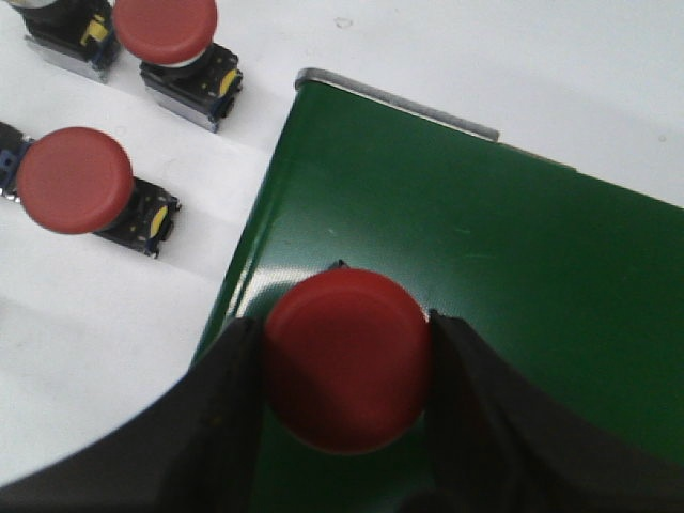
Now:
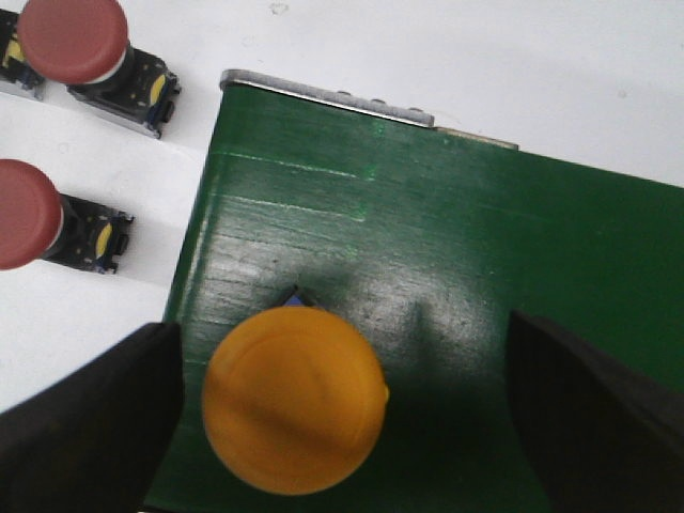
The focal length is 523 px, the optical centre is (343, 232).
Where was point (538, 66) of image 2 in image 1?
[583, 105]
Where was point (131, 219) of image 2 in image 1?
[179, 207]
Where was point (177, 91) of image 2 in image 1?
[239, 89]
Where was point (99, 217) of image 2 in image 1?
[158, 198]
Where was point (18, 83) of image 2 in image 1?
[90, 63]
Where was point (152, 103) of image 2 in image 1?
[221, 94]
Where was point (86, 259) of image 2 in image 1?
[139, 237]
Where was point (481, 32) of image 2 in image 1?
[532, 67]
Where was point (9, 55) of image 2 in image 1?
[88, 34]
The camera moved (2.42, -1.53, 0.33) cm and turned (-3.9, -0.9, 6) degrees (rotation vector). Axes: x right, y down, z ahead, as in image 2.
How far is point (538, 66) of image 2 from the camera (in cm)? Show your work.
In image 1: (583, 105)
Lens distortion: small
Corrected for the turn = (583, 105) rotated by (3.9, 0.9, -6) degrees = (581, 40)
Disparity in x = 581 - 538 = 43 px
Pixels from centre = 581 - 343 = 238 px
Depth = (focal length * move right - pixels from centre * move ahead) / disparity = (523 * 2.42 - 238 * 0.33) / 43 = (1265.66 - 78.54) / 43 = 1187.12 / 43 = 27.6 cm
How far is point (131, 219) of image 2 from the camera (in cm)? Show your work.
In image 1: (179, 207)
Lens distortion: small
Corrected for the turn = (179, 207) rotated by (3.9, 0.9, -6) degrees = (184, 188)
Disparity in x = 184 - 131 = 53 px
Pixels from centre = 184 - 343 = -159 px
Depth = (focal length * move right - pixels from centre * move ahead) / disparity = (523 * 2.42 - (-159) * 0.33) / 53 = (1265.66 - (-52.47)) / 53 = 1318.13 / 53 = 24.9 cm
